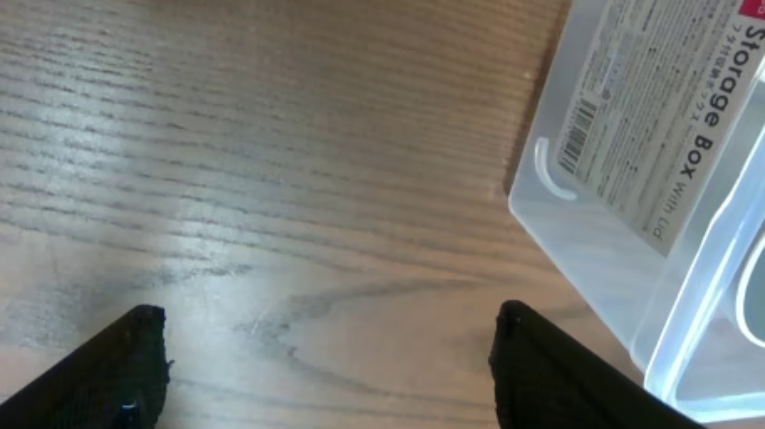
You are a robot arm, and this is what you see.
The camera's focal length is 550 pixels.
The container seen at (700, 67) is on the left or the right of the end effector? Right
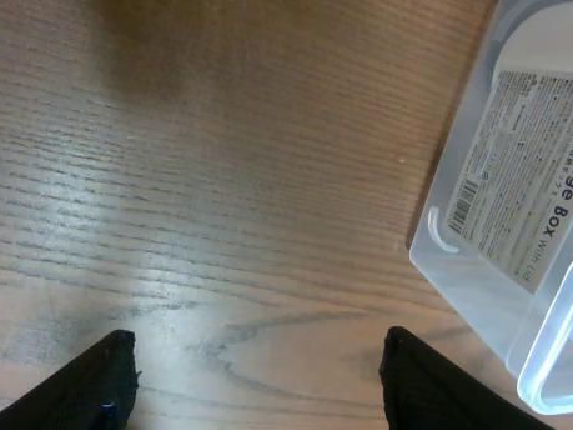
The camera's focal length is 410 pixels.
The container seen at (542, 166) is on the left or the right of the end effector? Right
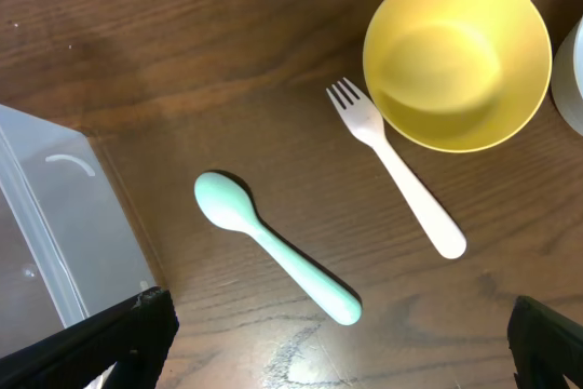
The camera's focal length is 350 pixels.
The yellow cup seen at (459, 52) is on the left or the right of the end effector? Right
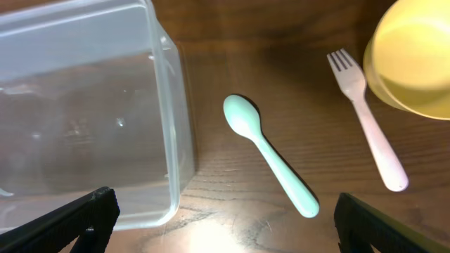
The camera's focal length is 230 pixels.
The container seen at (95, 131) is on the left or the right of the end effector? Left
